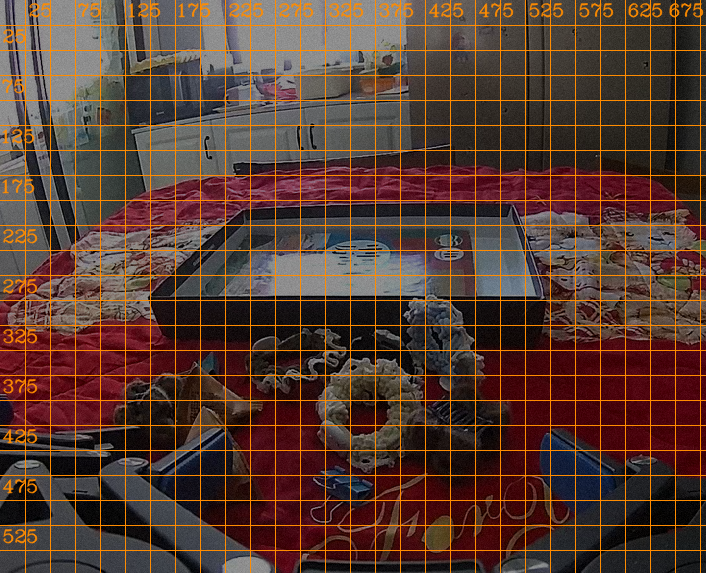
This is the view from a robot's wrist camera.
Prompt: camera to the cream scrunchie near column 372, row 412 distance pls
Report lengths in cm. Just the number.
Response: 28.4

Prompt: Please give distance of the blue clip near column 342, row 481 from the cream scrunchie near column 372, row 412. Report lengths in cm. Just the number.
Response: 6.1

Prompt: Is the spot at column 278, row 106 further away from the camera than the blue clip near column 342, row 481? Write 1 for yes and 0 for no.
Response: 1

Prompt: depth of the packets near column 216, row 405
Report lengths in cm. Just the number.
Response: 27.1

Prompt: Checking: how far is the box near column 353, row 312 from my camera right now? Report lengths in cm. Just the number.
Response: 34.4

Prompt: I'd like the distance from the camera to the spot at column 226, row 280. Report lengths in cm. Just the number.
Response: 46.6

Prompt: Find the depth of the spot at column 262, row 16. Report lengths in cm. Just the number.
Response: 217.0

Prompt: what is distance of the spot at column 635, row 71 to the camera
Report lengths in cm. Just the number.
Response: 124.7

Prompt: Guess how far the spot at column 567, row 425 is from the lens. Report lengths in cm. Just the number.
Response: 25.4

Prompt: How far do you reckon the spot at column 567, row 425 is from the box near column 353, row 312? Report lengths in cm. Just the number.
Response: 16.8

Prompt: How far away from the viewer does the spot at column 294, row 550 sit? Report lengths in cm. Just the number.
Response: 20.3

